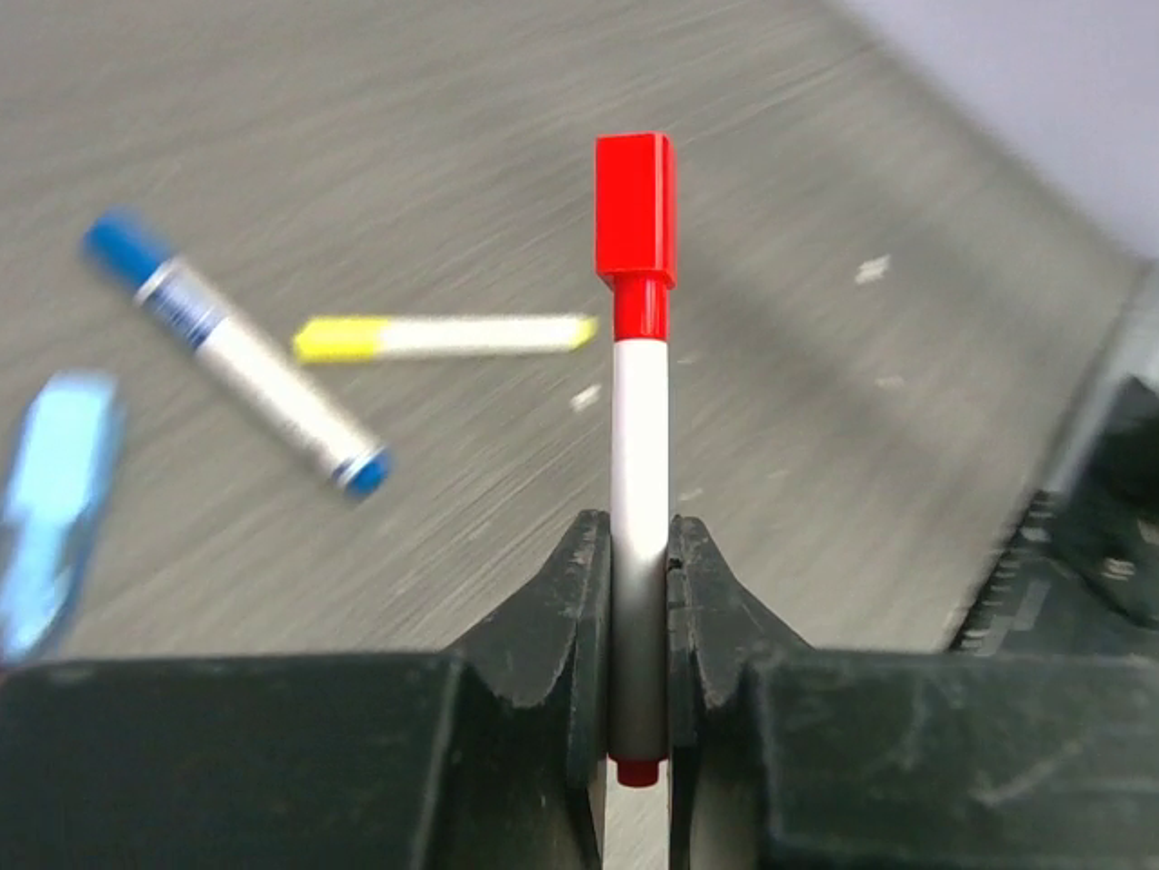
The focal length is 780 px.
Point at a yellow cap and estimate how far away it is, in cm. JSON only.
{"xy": [335, 339], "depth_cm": 30.5}
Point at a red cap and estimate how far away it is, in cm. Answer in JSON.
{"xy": [634, 154], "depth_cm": 12.8}
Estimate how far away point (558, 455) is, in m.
0.326
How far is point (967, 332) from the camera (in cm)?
49.0
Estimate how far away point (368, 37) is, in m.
0.418
